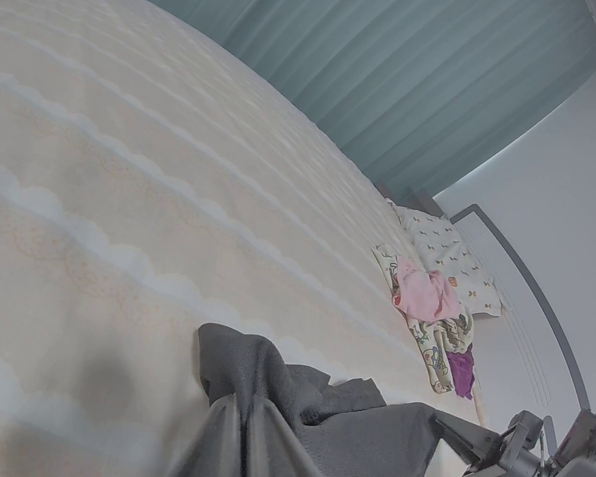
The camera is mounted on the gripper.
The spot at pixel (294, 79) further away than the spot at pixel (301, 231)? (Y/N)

Y

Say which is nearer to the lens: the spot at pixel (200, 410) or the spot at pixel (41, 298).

The spot at pixel (41, 298)

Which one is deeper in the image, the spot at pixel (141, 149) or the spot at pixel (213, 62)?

The spot at pixel (213, 62)

